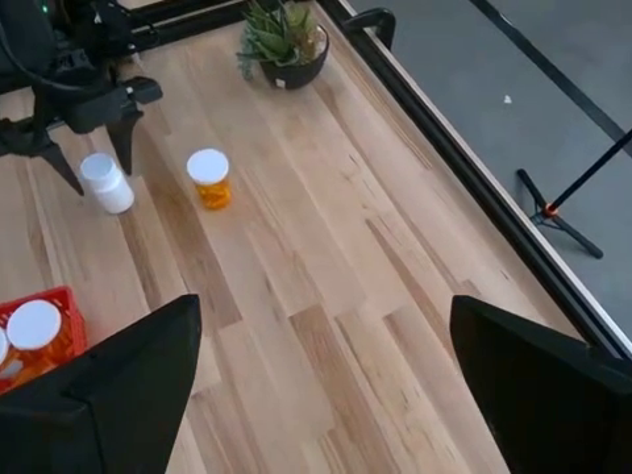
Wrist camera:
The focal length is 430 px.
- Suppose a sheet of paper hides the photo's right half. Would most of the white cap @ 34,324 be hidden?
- No
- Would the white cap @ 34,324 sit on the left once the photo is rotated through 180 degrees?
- No
